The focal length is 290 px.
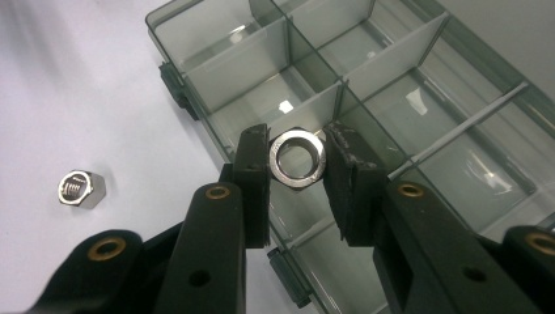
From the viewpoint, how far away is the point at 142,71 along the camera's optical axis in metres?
0.198

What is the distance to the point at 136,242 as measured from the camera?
0.198 feet

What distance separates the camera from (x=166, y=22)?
0.531 ft

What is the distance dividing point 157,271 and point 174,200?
106 millimetres

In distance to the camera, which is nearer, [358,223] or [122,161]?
[358,223]

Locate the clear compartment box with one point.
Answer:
(457, 162)

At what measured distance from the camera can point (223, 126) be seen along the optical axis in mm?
177

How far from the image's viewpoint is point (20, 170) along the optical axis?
18.2 cm

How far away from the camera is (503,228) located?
143 millimetres

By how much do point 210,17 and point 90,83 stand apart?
0.098 m

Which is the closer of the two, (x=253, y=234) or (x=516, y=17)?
(x=253, y=234)

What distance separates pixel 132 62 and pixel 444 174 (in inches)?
8.43

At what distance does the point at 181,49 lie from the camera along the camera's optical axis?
184mm

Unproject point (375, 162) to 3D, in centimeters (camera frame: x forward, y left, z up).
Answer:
(7.7, -2.7, -0.2)

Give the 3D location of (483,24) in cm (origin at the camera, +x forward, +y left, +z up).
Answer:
(18.3, -13.4, 8.6)

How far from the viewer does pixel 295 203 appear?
16.0cm

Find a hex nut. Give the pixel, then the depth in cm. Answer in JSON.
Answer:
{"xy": [299, 158], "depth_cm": 16.5}

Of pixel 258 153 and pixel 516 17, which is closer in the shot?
pixel 258 153

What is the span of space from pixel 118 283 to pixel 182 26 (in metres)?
0.159
